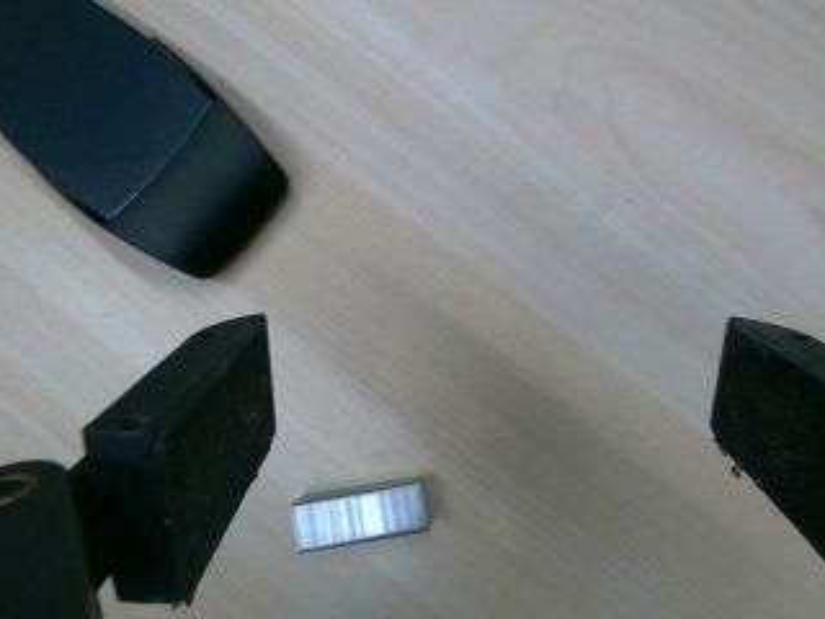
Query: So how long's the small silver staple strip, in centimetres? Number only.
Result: 3.3
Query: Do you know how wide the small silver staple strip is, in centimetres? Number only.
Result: 1.3
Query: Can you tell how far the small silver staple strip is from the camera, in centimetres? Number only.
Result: 14.0
